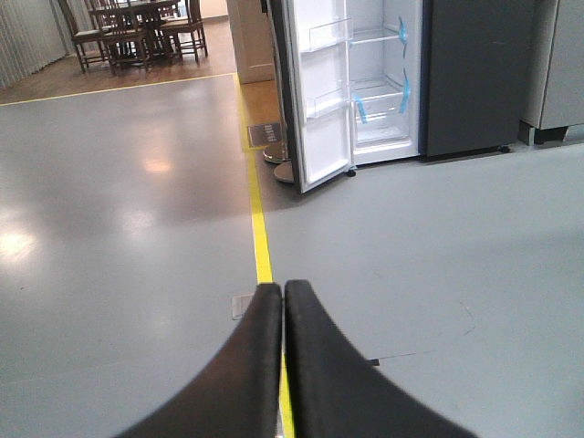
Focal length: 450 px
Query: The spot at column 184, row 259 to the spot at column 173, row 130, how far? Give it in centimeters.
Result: I get 179.8 centimeters.
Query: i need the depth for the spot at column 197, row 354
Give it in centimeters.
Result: Maybe 134.7 centimeters.
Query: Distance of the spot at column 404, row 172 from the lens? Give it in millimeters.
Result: Looks like 2253 millimeters.
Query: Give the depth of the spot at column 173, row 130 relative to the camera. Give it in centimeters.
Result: Somewhere near 338.4 centimeters.
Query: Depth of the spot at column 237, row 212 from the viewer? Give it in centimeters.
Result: About 210.3 centimeters.
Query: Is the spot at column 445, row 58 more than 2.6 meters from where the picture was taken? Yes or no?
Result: No
